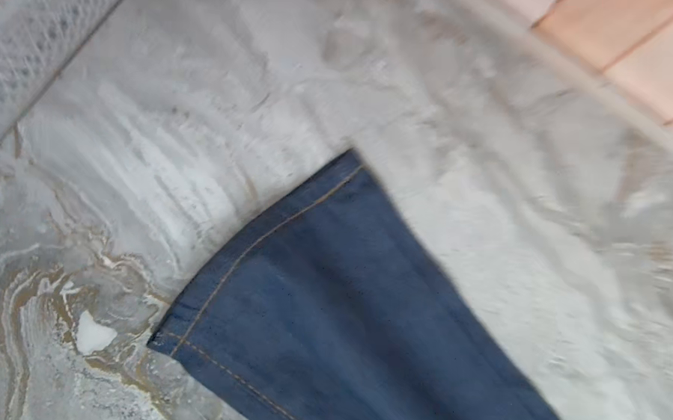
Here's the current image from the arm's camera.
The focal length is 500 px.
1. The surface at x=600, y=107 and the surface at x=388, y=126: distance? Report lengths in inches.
6.2
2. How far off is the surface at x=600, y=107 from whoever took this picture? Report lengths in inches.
13.4
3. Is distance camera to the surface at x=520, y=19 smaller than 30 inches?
Yes
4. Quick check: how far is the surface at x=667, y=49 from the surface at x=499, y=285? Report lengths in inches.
7.7
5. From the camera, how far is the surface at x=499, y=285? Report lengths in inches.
12.2
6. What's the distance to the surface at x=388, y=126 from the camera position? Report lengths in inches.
12.5
